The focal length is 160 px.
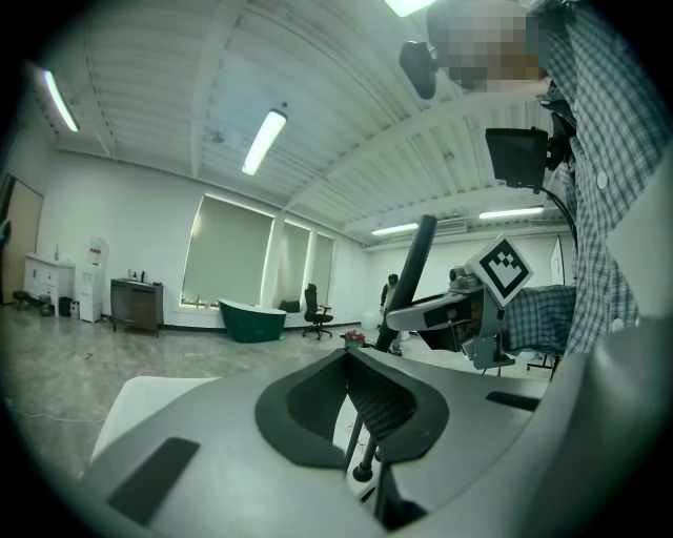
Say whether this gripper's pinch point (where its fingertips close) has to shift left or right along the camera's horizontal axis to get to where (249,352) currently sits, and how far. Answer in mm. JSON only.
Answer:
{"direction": "left", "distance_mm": 1530}

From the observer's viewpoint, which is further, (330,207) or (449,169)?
(330,207)

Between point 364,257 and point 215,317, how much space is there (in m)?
4.937

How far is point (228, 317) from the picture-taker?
2.461m

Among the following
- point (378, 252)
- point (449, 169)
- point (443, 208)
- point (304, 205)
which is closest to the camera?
point (449, 169)

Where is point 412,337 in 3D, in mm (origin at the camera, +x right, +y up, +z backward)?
(2103, -2076, -4207)

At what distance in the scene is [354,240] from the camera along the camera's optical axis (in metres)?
5.648

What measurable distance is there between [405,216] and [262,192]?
339.0 centimetres

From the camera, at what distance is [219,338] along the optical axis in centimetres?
245.6

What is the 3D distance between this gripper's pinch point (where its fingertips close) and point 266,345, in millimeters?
3278

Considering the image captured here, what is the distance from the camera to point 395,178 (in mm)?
2575

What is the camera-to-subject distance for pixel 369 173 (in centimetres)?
257.3

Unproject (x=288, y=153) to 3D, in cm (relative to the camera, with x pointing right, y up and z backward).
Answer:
(-85.4, 185.9, -221.3)

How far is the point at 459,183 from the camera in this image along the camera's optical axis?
2285 mm

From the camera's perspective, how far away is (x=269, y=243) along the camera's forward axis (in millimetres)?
3758

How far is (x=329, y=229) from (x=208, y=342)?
167.49 inches

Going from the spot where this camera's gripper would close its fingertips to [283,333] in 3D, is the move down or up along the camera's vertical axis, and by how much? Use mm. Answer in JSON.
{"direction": "down", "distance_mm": 1552}

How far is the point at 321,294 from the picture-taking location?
15.356 ft

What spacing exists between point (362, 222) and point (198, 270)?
417.3 centimetres

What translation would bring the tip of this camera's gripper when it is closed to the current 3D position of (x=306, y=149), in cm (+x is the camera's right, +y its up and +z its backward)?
(-54.5, 189.5, -201.7)

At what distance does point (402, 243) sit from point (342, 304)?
273.4 cm

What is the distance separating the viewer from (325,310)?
4152 mm

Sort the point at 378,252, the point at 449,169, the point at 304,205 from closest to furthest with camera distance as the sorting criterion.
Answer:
the point at 449,169, the point at 304,205, the point at 378,252

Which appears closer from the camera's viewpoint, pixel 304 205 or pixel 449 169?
pixel 449 169

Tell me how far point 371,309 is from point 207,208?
221.94 inches

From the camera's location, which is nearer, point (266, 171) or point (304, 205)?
point (266, 171)

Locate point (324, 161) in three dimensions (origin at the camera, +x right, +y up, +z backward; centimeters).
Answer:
(-27.7, 178.7, -238.0)
